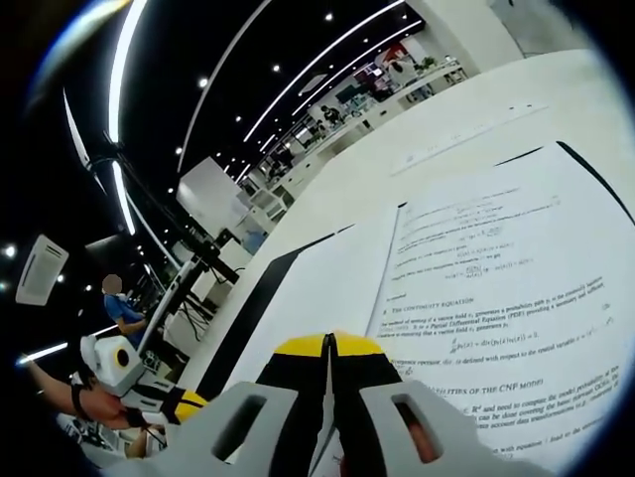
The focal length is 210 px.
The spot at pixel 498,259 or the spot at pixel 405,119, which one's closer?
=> The spot at pixel 498,259
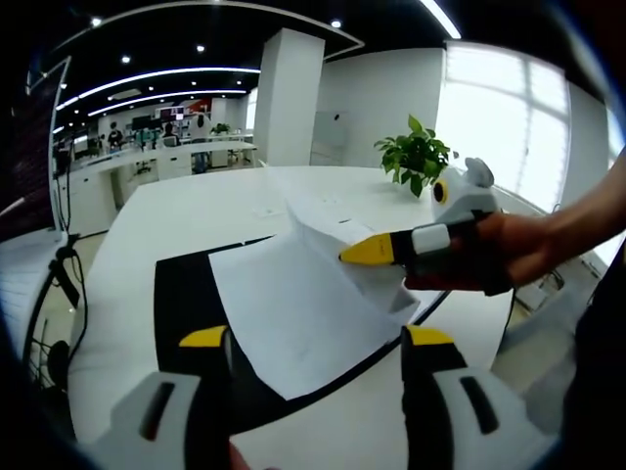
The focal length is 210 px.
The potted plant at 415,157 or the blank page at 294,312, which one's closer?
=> The blank page
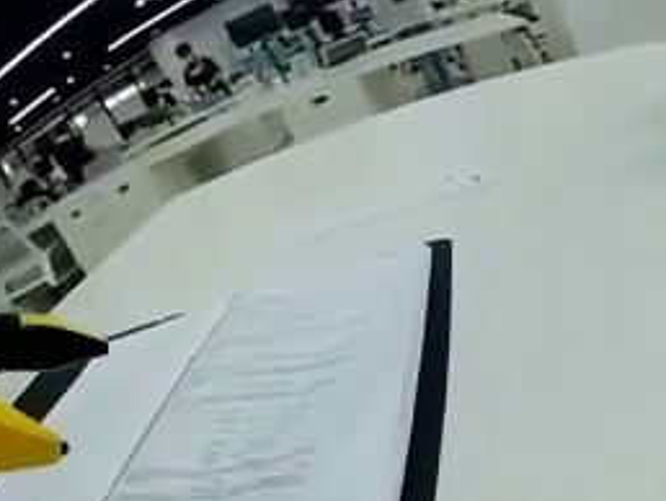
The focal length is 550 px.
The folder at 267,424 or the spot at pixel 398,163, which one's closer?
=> The folder at 267,424
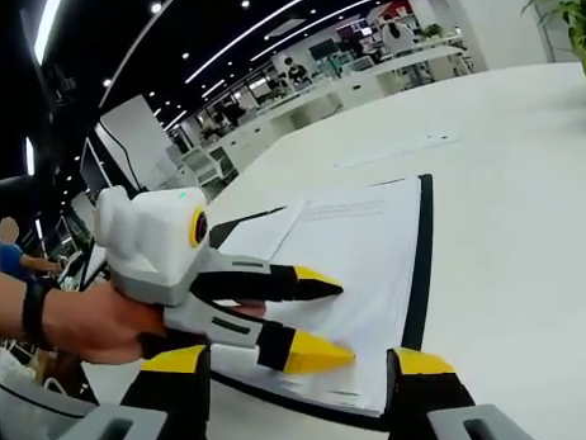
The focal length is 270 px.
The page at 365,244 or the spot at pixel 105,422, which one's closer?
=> The spot at pixel 105,422
